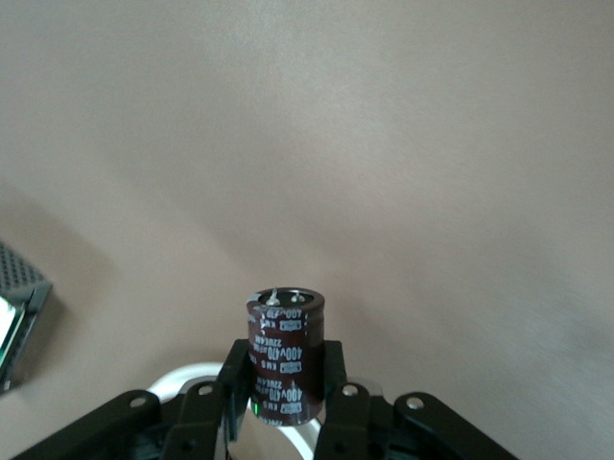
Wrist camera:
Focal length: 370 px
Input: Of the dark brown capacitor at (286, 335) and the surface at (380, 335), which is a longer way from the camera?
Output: surface at (380, 335)
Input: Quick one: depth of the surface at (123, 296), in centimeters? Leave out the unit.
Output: 26.5
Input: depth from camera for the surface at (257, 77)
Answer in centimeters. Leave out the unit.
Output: 22.1
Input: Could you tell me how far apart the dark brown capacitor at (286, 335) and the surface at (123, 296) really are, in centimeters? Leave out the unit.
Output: 18.1
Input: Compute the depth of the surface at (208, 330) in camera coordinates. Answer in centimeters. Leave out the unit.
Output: 25.3
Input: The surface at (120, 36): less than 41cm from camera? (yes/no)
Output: yes
